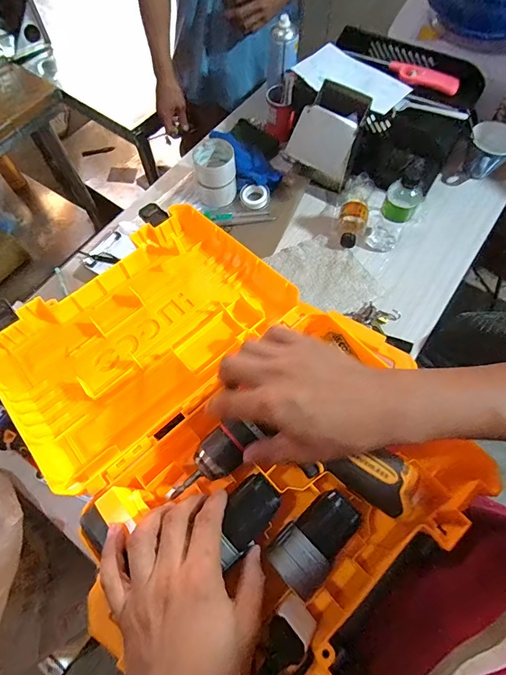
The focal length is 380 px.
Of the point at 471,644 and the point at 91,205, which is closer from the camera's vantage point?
the point at 471,644

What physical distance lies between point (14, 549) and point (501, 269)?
4.285 feet

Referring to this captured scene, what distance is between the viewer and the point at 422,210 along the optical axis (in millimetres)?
779

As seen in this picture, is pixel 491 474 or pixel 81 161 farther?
pixel 81 161

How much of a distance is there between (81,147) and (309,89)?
173.6 centimetres

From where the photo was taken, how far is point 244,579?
299mm

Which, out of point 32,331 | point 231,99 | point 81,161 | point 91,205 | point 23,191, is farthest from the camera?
point 81,161

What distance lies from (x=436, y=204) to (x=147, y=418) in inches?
29.76

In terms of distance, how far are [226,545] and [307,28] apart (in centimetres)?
221.0

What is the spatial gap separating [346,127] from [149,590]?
790 mm

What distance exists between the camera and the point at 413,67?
0.806 m

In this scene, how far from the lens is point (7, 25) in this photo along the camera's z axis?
1.306 metres

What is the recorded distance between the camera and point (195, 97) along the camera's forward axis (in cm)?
109.9

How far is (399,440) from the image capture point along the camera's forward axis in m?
0.269

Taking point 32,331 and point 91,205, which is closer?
point 32,331

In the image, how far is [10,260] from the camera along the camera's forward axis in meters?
1.607

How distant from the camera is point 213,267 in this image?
0.496m

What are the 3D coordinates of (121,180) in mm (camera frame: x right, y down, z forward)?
(-646, -776, 1883)

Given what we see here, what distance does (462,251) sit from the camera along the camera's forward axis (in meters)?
0.776

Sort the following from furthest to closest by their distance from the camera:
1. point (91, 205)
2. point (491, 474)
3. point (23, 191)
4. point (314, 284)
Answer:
point (23, 191) → point (91, 205) → point (314, 284) → point (491, 474)

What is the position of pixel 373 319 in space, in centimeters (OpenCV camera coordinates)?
(21.8, -3.2, 68.9)

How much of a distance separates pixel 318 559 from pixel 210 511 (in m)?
0.097

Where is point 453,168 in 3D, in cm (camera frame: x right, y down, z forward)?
(43.4, -36.6, 82.6)
